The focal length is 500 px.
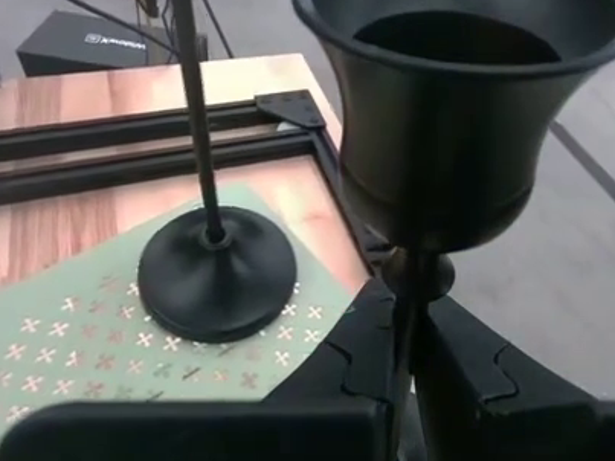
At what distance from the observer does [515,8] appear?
8.4 cm

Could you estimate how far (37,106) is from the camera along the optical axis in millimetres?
522

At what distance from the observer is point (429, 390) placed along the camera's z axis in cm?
8.1

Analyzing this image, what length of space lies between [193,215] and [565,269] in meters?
1.556

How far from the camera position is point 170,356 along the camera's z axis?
0.207 metres

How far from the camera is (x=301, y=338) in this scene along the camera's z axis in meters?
0.215

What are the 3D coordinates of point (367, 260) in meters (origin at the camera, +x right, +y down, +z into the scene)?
(0.050, 0.024, 0.407)

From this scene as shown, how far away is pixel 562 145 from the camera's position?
190.2cm

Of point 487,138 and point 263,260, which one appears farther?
point 263,260

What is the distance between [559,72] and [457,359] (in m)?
0.041

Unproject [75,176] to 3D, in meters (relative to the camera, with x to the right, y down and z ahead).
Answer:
(-0.203, -0.048, 0.454)

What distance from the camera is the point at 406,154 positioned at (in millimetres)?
71

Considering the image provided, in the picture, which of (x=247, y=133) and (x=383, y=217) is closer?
(x=383, y=217)

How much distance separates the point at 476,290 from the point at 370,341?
1.465 metres

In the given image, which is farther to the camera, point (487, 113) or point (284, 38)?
point (284, 38)

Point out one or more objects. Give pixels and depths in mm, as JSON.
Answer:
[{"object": "black slim-stemmed candle stick holder", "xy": [467, 78], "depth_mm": 59}]

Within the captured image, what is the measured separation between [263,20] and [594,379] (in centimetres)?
194.4

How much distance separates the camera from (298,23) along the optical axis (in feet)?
7.431
